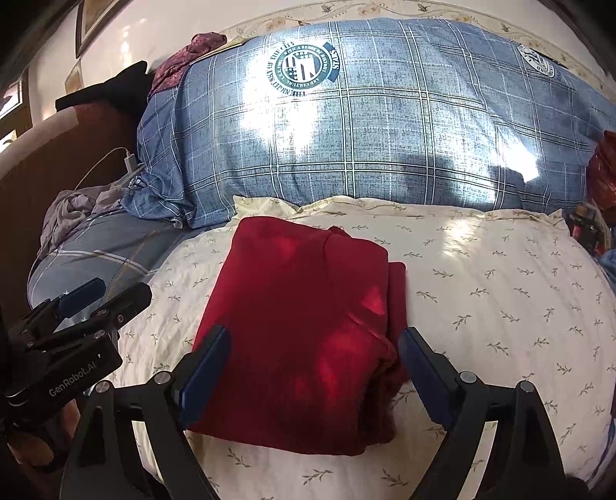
[request] need distance the spot at pixel (288, 303) to the spot at pixel (384, 177)
(in inches)
[reply] 13.4 inches
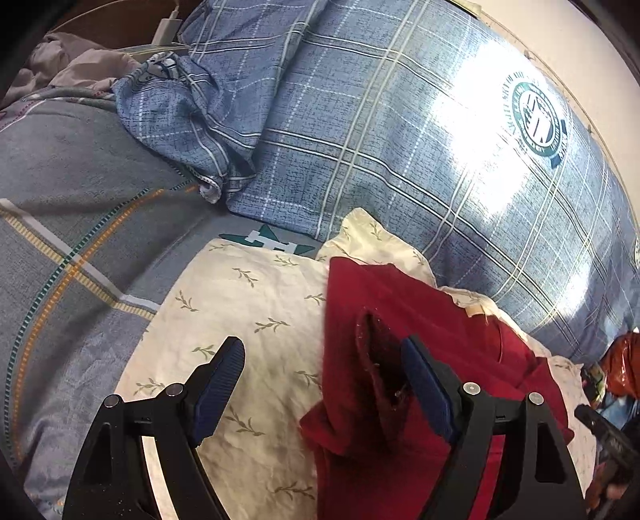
[request] need distance the spot at pixel (319, 315) to the spot at pixel (258, 471)
(in inches)
[reply] 5.8 inches
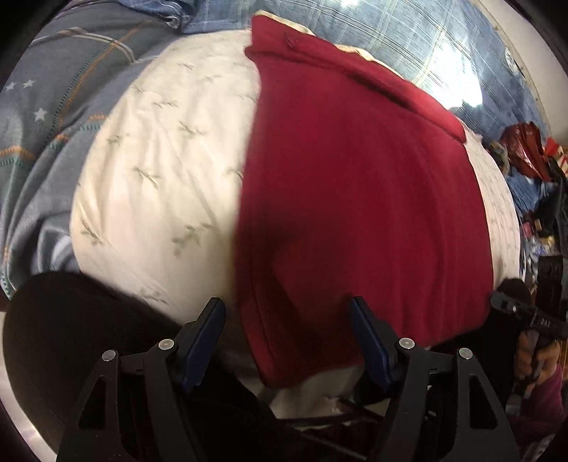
[request] need distance the spot at pixel (336, 322) to the spot at pixel (352, 160)
(in inches)
[reply] 5.3 inches
